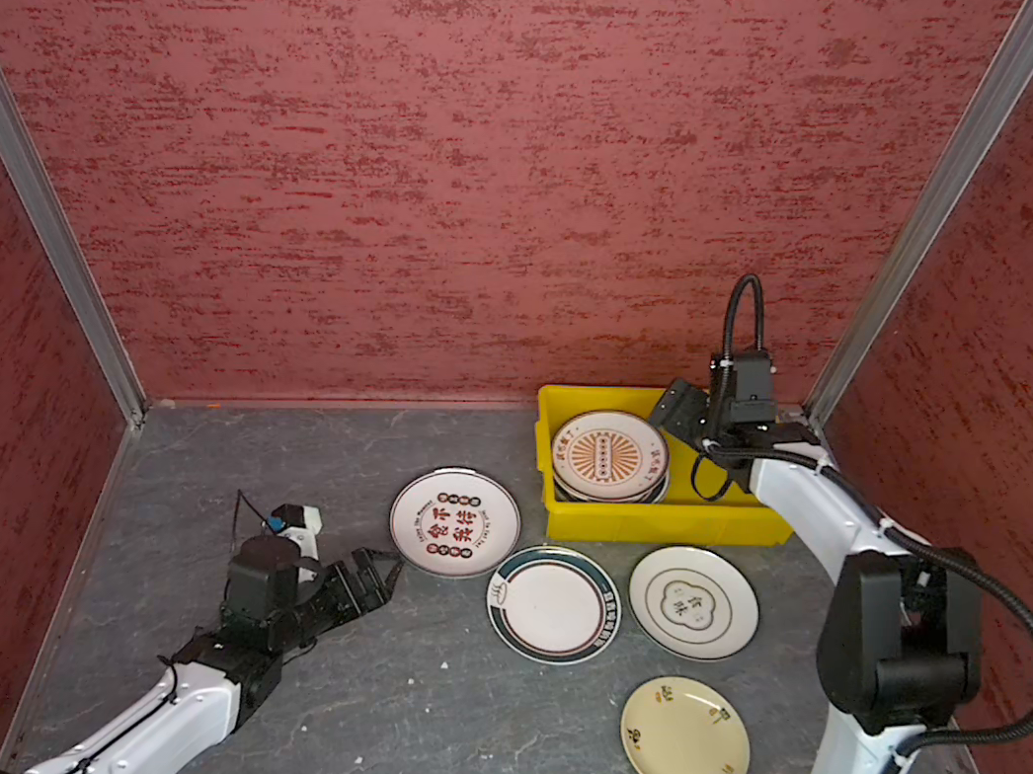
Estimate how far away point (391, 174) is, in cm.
95.2
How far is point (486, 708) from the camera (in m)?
0.905
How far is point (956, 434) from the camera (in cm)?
95.7
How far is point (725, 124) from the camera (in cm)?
90.7
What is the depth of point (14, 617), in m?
0.943
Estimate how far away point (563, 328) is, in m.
1.156
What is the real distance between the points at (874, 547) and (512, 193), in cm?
65.2
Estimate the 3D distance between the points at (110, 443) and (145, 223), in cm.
39.0
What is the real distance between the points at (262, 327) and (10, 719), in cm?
66.0
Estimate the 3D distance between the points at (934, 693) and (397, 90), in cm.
83.0
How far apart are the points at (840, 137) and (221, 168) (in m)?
0.810
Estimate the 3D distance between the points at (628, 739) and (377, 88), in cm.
84.5
